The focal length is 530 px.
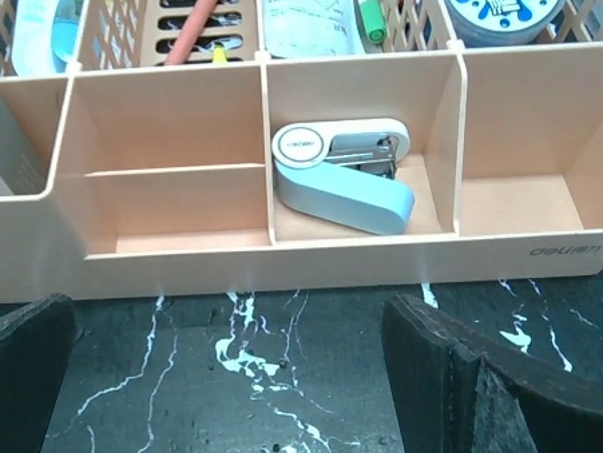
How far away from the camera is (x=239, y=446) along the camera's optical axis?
22.1 cm

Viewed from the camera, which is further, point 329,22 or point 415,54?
point 329,22

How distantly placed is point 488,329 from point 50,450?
0.206 metres

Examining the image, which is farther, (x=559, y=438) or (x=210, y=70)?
(x=210, y=70)

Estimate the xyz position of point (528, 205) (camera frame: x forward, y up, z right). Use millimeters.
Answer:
(288, 11, 119)

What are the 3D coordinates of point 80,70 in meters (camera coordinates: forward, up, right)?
(0.214, 0.065, -0.092)

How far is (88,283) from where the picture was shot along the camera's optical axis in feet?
0.784

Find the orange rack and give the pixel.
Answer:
(229, 241)

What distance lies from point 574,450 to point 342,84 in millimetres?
187

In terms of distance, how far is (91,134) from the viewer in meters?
0.224

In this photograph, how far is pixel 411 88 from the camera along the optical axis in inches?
9.29

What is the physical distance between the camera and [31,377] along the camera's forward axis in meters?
0.112

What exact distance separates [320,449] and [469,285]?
10.9 centimetres

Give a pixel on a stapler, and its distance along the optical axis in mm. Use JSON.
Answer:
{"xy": [341, 174], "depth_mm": 234}

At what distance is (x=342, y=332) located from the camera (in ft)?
0.820

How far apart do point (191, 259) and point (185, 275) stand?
1.5 centimetres

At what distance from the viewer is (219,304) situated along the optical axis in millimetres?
255

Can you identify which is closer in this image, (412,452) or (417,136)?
(412,452)

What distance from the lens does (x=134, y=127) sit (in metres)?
0.232
